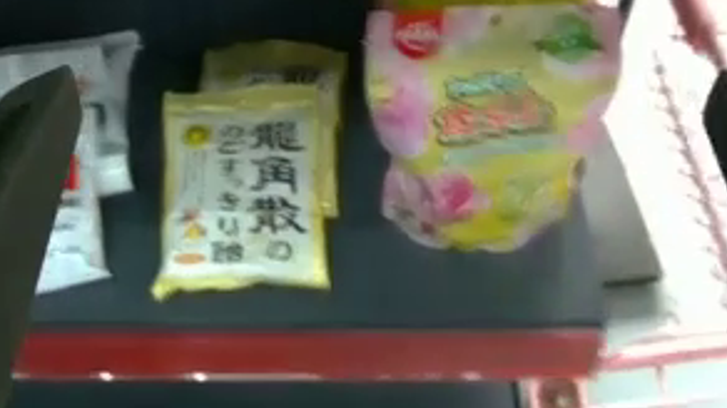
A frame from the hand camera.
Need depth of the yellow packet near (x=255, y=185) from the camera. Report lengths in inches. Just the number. 25.4
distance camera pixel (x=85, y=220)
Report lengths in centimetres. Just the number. 62.8
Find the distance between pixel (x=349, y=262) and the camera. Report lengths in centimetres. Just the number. 63.6
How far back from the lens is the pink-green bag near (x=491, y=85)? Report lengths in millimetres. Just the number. 543
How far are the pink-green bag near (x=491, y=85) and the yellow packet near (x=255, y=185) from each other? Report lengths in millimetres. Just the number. 208
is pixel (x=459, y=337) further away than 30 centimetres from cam Yes.
